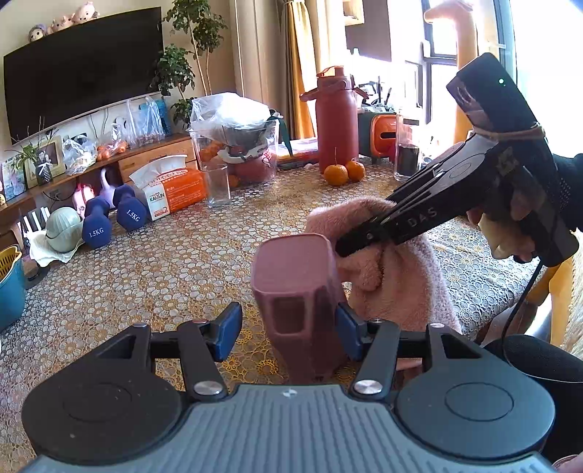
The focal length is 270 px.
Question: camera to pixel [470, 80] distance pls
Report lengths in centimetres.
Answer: The depth is 12 centimetres.

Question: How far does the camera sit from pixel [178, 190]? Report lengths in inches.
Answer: Maybe 20 inches.

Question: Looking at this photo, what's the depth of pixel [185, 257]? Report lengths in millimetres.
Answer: 374 millimetres or so.

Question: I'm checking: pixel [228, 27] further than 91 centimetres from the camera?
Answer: yes

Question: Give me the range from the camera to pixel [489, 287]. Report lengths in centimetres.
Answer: The camera is 27 centimetres from pixel [489, 287].

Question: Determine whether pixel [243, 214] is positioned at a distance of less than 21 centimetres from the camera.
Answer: no

